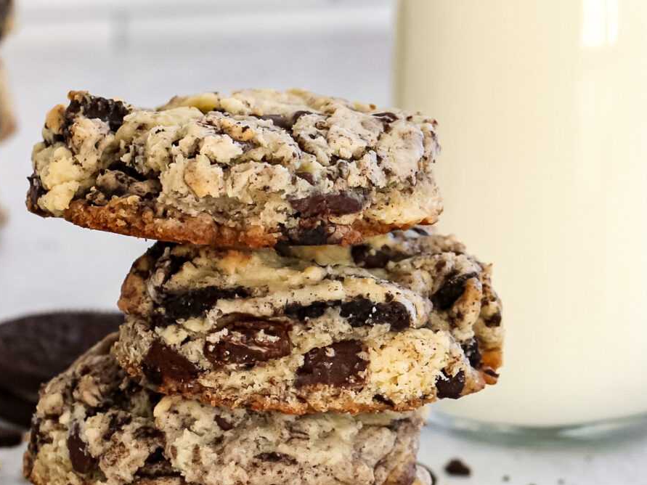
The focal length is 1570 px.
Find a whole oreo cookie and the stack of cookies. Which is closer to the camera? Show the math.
Whole oreo cookie: at (31, 356), depth ≈ 40.1 cm
Stack of cookies: at (260, 297), depth ≈ 28.5 cm
Compare the depths: 28.5 < 40.1
Answer: stack of cookies
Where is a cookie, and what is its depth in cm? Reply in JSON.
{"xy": [237, 170], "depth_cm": 27.6}
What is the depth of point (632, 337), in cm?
37.2
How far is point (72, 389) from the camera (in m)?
0.32
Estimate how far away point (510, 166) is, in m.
0.36
